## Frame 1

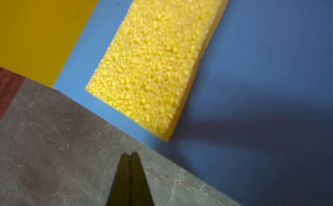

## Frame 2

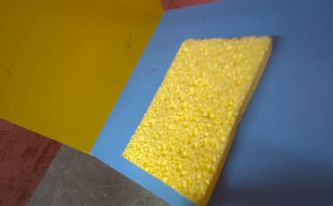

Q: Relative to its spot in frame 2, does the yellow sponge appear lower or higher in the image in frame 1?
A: higher
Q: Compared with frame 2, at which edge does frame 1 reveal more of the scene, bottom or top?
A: bottom
